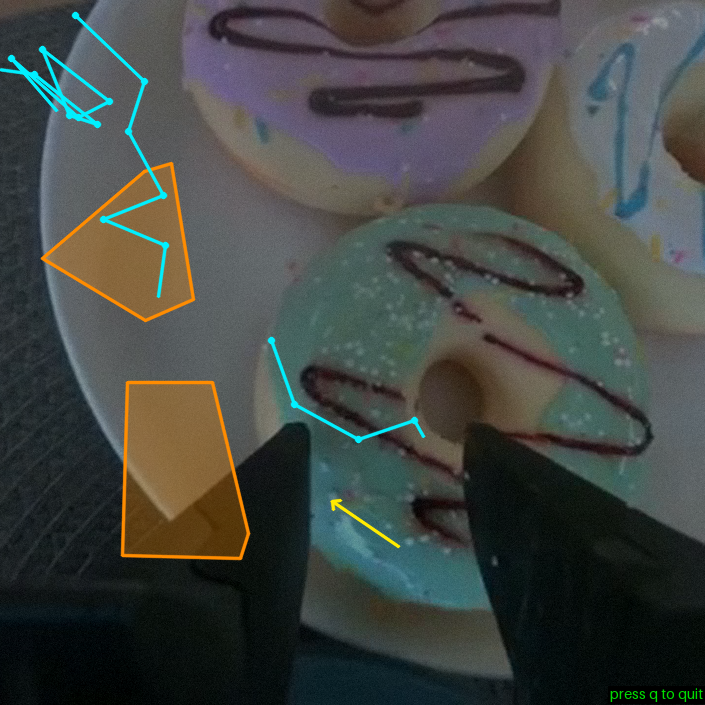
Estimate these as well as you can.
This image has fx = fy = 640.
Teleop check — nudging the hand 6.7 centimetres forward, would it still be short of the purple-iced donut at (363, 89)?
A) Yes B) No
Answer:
B
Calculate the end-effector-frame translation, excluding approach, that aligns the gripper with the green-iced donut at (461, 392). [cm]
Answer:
1.9 centimetres to the right / 0.4 centimetres up
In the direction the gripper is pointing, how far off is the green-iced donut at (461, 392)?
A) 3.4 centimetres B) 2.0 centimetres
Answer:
B
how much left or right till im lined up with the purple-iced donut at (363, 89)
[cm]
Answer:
0.1 centimetres to the left
